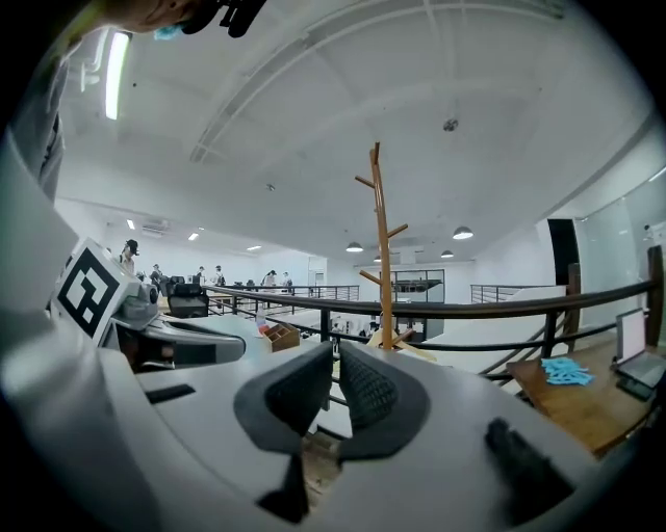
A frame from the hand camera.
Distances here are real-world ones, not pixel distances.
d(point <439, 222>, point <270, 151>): 5.04 m.
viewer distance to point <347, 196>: 3.77 m.
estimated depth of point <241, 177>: 2.83 m.
